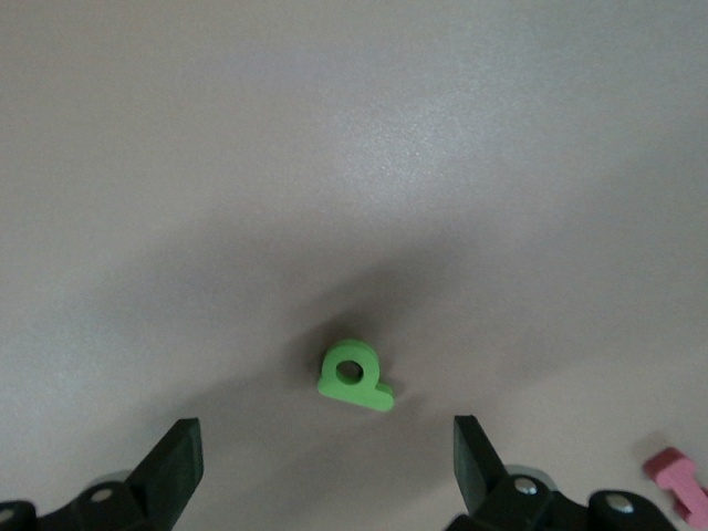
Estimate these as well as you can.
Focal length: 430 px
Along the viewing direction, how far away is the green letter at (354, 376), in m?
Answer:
I'd estimate 0.185 meters.
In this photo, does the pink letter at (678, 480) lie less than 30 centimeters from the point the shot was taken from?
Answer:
yes
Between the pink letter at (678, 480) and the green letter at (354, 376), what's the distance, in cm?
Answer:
Close to 14.6 centimeters.
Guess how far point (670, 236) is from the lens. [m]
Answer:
0.175 meters from the camera.
